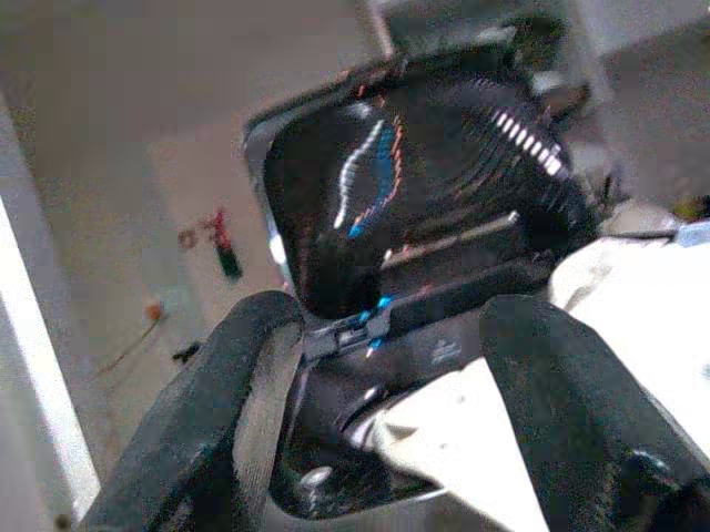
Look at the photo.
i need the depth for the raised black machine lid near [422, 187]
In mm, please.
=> About 610 mm.
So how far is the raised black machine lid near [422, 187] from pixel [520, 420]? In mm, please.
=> About 543 mm.
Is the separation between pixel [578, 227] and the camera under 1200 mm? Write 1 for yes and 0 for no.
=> 1
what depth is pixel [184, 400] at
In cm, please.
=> About 6.4 cm.
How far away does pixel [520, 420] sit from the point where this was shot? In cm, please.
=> About 8.7 cm.
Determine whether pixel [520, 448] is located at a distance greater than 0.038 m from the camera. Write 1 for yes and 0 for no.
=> 1
